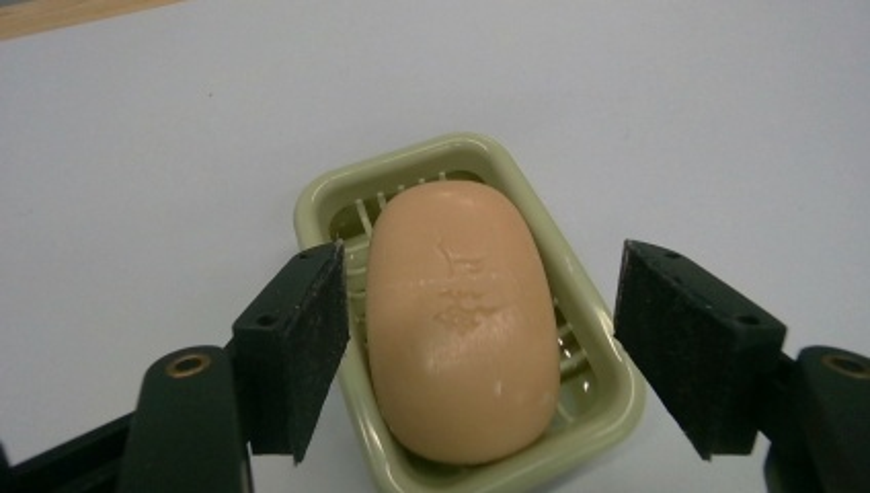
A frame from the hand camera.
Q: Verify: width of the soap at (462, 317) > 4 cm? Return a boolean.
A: true
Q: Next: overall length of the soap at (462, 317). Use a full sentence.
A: Judging from the image, the soap at (462, 317) is about 8.2 cm long.
